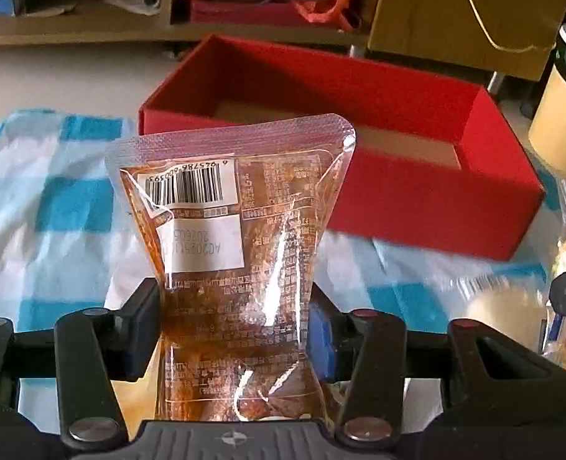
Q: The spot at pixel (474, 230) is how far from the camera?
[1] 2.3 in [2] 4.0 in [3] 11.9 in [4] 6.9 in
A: 3
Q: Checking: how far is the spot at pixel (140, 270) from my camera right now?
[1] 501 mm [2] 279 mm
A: 2
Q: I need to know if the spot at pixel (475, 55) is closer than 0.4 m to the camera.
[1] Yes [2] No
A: 2
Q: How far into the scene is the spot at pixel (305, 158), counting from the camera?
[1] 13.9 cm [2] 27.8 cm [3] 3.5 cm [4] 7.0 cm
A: 1
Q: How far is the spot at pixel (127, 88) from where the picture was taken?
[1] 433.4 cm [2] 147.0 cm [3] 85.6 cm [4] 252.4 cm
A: 3
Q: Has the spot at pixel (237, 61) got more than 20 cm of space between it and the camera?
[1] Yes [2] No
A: 1
